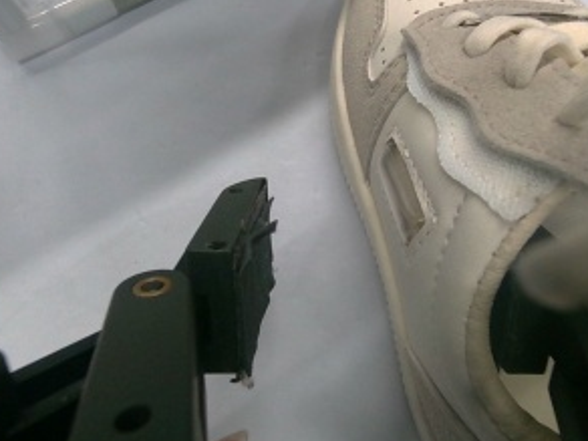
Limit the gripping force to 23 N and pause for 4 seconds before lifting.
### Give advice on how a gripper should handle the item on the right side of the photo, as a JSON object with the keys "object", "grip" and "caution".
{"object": "shoe", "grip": "pinch the side wall near the opening, with one jaw inside and one outside", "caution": "use gentle force so the upper is not crushed or scuffed"}

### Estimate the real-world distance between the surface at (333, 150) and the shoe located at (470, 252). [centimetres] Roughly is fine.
Approximately 8 centimeters.

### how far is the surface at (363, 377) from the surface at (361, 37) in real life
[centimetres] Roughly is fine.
Approximately 9 centimeters.

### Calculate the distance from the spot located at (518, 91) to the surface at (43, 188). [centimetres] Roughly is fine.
Approximately 13 centimeters.

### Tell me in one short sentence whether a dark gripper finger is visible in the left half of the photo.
Yes, a dark gripper finger is visible in the left half.

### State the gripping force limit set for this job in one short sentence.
The gripping force limit is 23 N.

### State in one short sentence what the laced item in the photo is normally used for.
It is worn on a foot to protect it and make walking comfortable.

